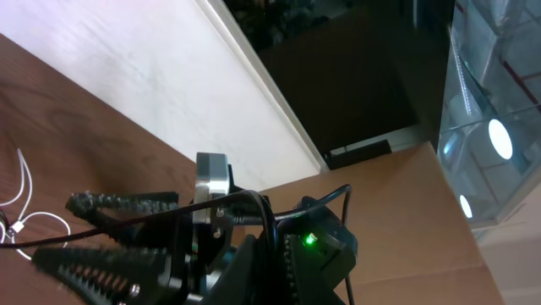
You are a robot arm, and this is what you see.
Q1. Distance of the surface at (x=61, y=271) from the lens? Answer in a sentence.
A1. The distance between the camera and the surface at (x=61, y=271) comes out to 0.174 meters.

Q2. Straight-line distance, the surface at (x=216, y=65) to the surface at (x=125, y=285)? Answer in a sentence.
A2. The distance from the surface at (x=216, y=65) to the surface at (x=125, y=285) is 0.513 meters.

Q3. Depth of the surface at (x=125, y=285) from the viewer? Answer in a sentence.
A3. Looking through the camera, the surface at (x=125, y=285) is about 0.181 meters away.

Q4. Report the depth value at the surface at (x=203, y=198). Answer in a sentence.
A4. From the viewpoint of this photo, the surface at (x=203, y=198) is 0.179 meters away.

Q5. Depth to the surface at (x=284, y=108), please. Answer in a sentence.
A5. The distance between the camera and the surface at (x=284, y=108) comes out to 0.769 meters.

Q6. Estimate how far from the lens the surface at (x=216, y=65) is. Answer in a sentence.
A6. The surface at (x=216, y=65) has a depth from the camera of 0.609 meters.

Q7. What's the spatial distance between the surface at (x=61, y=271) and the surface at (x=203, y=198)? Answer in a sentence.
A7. In the real scene, the surface at (x=61, y=271) and the surface at (x=203, y=198) are separated by 0.101 meters, point to point.

